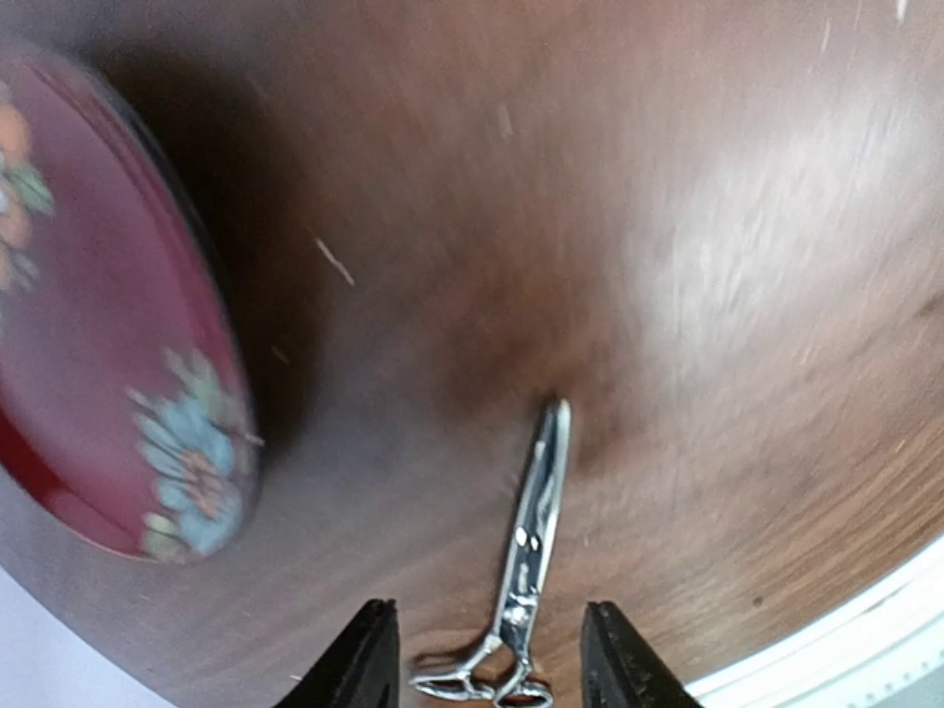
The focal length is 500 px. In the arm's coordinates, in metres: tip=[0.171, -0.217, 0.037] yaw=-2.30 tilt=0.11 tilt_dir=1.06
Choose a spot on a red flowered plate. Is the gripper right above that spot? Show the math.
Red flowered plate: pixel (90, 369)
Spot straight below the gripper: (504, 518)
Gap right in the image: about -0.116 m
Gap up in the image: about 0.040 m
Image right, in the arm's axes = (cos(yaw), sin(yaw)) = (cos(-2.30), sin(-2.30)) = (-0.666, -0.746)
Image up, in the arm's axes = (-sin(yaw), cos(yaw)) = (0.746, -0.666)
Move = gap right * image right + gap up * image up = -0.116 * (-0.666, -0.746) + 0.040 * (0.746, -0.666) = (0.107, 0.060) m
Target = tip + move = (0.171, -0.217) + (0.107, 0.060) = (0.278, -0.157) m
Distance to move = sqrt(0.107^2 + 0.060^2) = 0.123 m
Lined up (within 0.02 m)? 0.123 >= 0.02, so no
